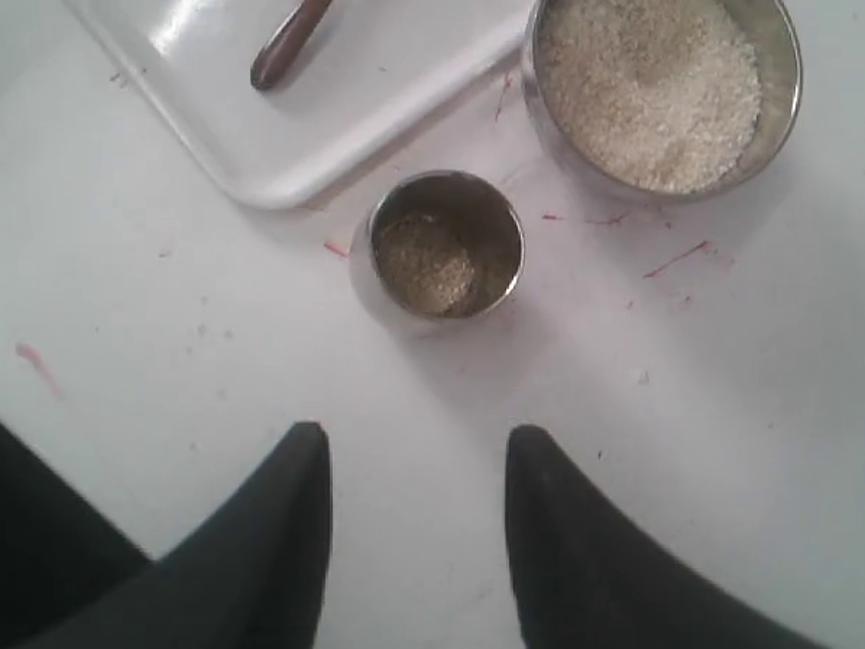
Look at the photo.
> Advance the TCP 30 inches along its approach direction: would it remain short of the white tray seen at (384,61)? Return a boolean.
false
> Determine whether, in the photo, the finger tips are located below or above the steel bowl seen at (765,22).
below
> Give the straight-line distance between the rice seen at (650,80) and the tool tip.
approximately 13 inches
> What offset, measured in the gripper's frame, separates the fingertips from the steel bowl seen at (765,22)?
7 inches right, 3 inches up, 12 inches forward
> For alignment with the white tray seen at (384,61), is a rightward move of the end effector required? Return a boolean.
false
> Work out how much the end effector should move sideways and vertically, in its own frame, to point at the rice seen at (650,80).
5 inches right, 2 inches up
